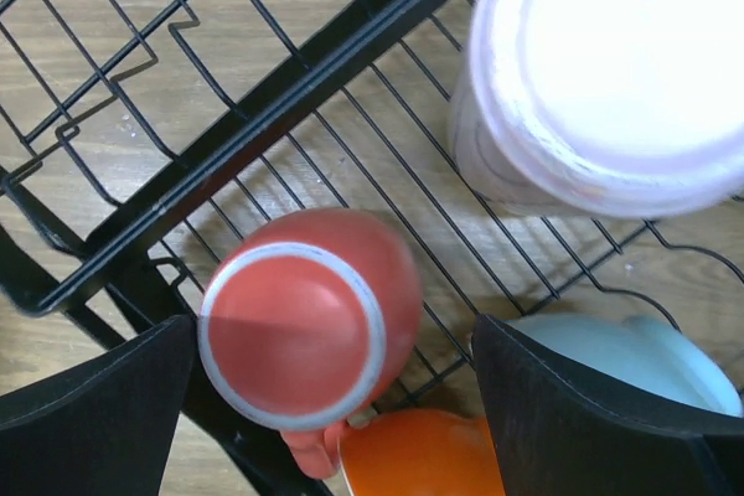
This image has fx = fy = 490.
(1) Determine if the orange bowl at (419, 470) is positioned left of the end effector. Return JSON.
Solution: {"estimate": false}
(2) I want to know the distance between the gripper fingertips and the orange mug at (313, 306). (Unit: inches) Return JSON.
Solution: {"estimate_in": 0.4}
